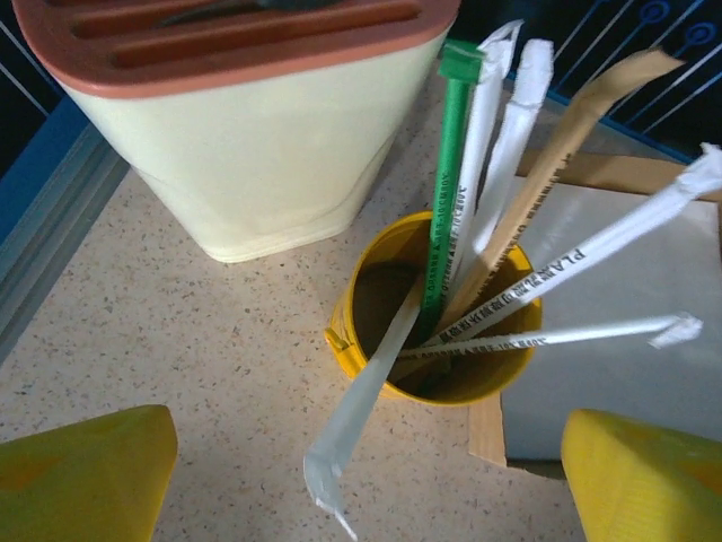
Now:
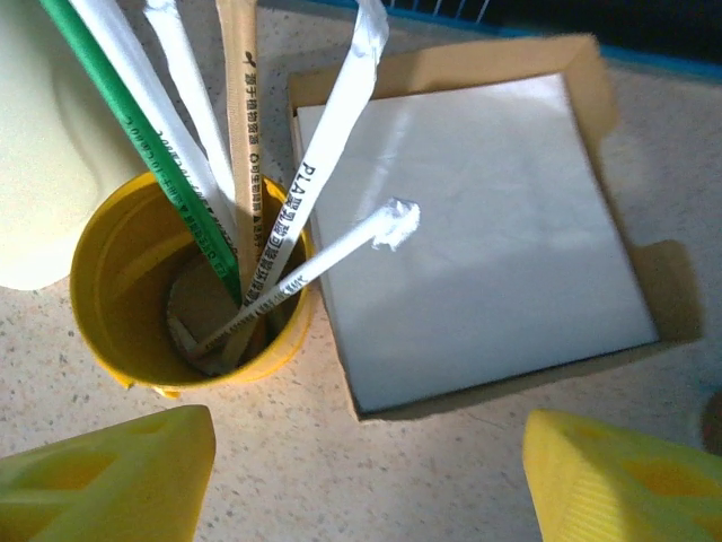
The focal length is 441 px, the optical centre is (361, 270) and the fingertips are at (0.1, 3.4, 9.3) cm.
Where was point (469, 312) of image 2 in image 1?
[599, 394]
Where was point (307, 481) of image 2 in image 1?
[418, 503]
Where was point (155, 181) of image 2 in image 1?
[428, 219]
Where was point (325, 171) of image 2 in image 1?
[591, 260]
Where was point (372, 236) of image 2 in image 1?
[648, 333]
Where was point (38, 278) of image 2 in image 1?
[237, 255]
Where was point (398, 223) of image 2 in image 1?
[685, 332]
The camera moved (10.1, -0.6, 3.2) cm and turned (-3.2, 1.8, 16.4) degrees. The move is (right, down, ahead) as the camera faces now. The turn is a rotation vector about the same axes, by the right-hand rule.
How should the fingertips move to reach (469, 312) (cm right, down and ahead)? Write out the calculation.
Match in image 1: (599, 394)
Lens distortion: small
Without the rotation = (599, 394) rotated by (3.2, -1.8, -16.4) degrees = (600, 298)
Parallax in x = 600 − 469 = 131 px
Pixels from centre = 600 − 361 = 239 px
Depth = (focal length × move right − pixels from centre × move ahead) / parallax = (441 × 10.1 − 239 × 3.2) / 131 = (4454.1 − 764.8) / 131 = 3689.3 / 131 = 28.2 cm
Right of the camera = (x − centre x) × depth / focal length = (469 − 361) × 28.2 / 441 = 6.9 cm
Down from the camera = (y − centre y) × depth / focal length = (312 − 270) × 28.2 / 441 = 2.7 cm
Offset = (right, down, depth) − fingertips = (6.9, 2.7, 28.2) − (0.1, 3.4, 9.3) = (6.8, -0.7, 18.9) cm
Between the fingers? no
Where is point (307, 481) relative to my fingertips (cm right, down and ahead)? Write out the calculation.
Match in image 1: (418, 503)
Lens distortion: small
Without the rotation = (418, 503) rotated by (3.2, -1.8, -16.4) degrees = (461, 449)
Parallax in x = 461 − 307 = 154 px
Pixels from centre = 461 − 361 = 100 px
Depth = (focal length × move right − pixels from centre × move ahead) / parallax = (441 × 10.1 − 100 × 3.2) / 154 = (4454.1 − 320) / 154 = 4134.1 / 154 = 26.8 cm
Right of the camera = (x − centre x) × depth / focal length = (307 − 361) × 26.8 / 441 = -3.3 cm
Down from the camera = (y − centre y) × depth / focal length = (481 − 270) × 26.8 / 441 = 12.8 cm
Offset = (right, down, depth) − fingertips = (-3.3, 12.8, 26.8) − (0.1, 3.4, 9.3) = (-3.4, 9.4, 17.5) cm
Between the fingers? no
